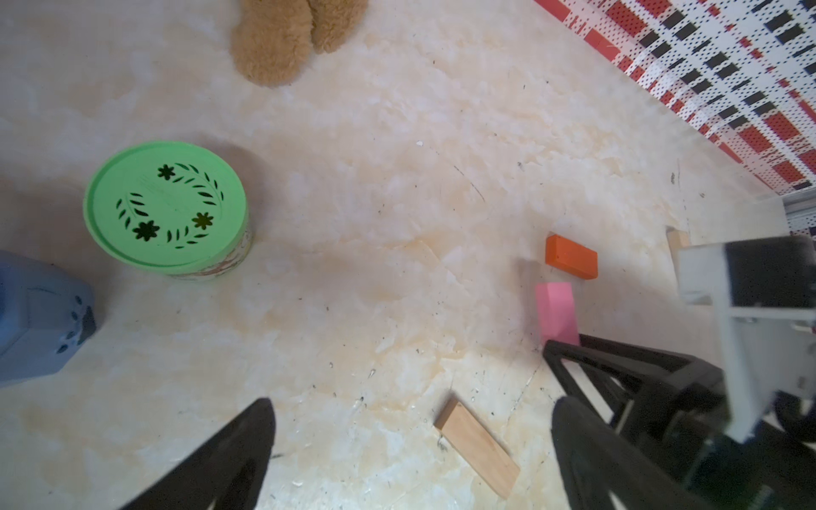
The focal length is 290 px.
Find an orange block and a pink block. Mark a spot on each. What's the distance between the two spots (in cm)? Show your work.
Orange block: pixel (570, 257), depth ≈ 30.4 cm
Pink block: pixel (553, 294), depth ≈ 23.5 cm
Difference in the image plane ≈ 5.9 cm
Depth difference = 30.4 - 23.5 = 6.9 cm
Distance = sqrt(difference in the image plane^2 + depth difference^2) = sqrt(5.9^2 + 6.9^2) = 9.1 cm
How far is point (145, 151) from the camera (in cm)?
15.0
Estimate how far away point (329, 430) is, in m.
0.197
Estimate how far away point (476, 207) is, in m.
0.291
